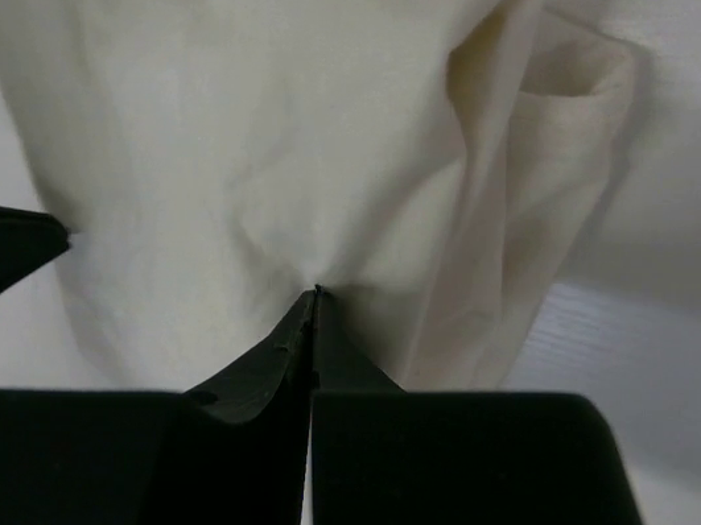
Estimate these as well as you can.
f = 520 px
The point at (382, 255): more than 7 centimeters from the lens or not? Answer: yes
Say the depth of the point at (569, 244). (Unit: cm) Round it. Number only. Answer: 14
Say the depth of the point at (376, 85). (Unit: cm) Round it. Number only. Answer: 12
